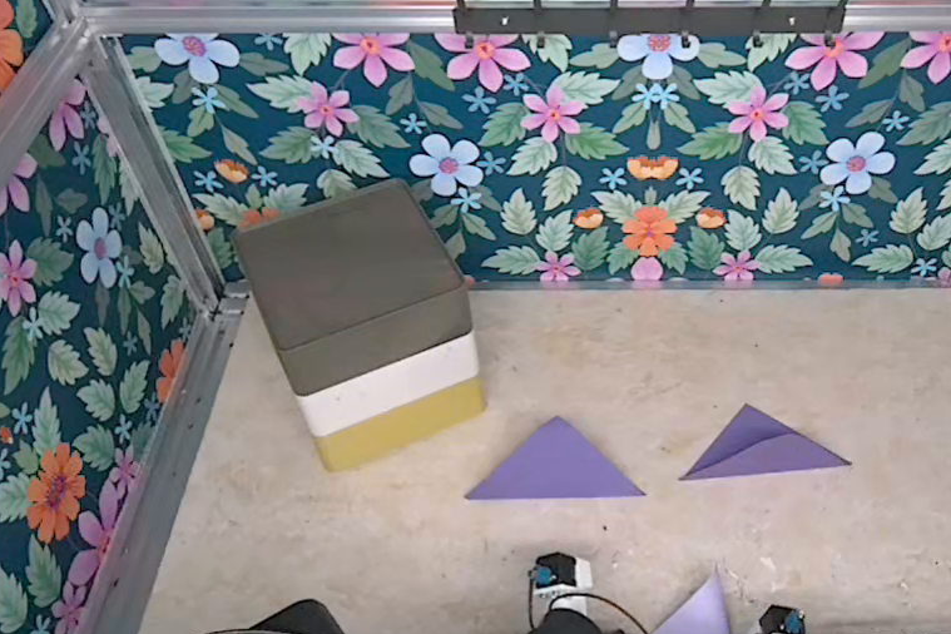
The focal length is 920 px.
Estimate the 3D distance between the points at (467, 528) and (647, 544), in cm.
19.8
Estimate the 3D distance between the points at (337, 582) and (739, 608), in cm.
42.4
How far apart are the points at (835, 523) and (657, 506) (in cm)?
19.9
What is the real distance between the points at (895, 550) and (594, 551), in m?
0.323
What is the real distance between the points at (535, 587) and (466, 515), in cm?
20.3
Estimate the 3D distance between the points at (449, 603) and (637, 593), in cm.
19.4
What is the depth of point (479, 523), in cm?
100.6
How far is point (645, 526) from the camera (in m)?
1.004
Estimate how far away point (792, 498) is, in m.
1.024
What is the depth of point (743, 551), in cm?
98.5
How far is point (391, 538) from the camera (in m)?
0.997
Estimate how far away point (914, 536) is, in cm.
99.8
